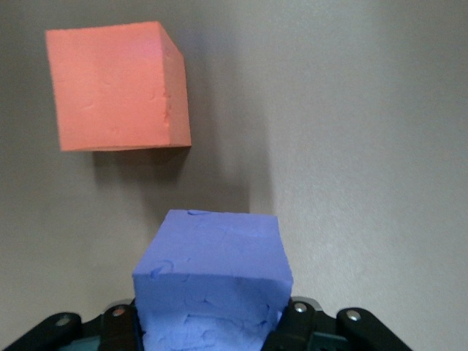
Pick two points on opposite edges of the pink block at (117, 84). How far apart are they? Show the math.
Physical size: about 6.3 cm
Edges: (113, 25), (123, 149)
Size in pixels = sqrt((123 - 113)^2 + (149 - 25)^2) = 124 px
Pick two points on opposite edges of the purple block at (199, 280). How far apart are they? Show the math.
Physical size: about 5.8 cm
Edges: (134, 280), (292, 280)
Size in pixels = 292 - 134 = 158 px
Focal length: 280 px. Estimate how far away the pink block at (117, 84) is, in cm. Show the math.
Distance = focal length * physical size / size in pixels = 280 * 6.3 / 124 = 14.2 cm
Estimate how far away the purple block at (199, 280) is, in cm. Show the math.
Distance = focal length * physical size / size in pixels = 280 * 5.8 / 158 = 10.3 cm
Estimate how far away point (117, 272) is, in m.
0.220
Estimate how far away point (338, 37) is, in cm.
19.1
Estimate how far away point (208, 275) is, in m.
0.103
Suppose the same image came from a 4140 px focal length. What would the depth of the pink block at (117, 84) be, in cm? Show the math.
Distance = focal length * physical size / size in pixels = 4140 * 6.3 / 124 = 210.3 cm
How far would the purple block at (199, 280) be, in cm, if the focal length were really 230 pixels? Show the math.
Distance = focal length * physical size / size in pixels = 230 * 5.8 / 158 = 8.4 cm
